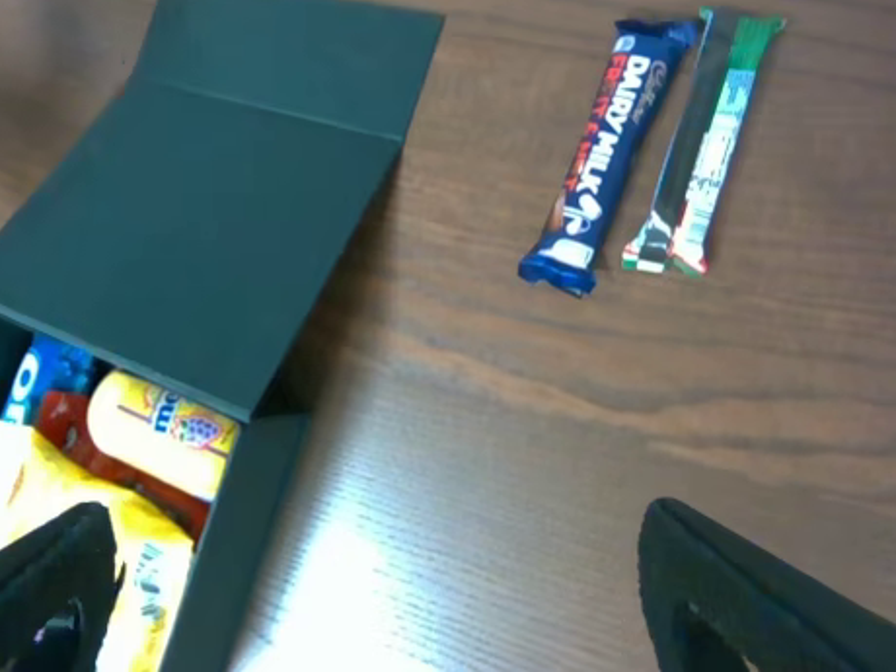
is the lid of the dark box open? yes, the lid of the dark box is open.
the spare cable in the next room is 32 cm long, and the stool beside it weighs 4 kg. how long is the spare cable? 32 cm long
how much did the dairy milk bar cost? i can't tell the price of the dairy milk bar from the photo.
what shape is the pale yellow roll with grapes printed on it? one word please cylindrical
In this wrist-cam shot, is the Dairy Milk bar seen at column 606, row 150 on the left or the right side of the fingers? right
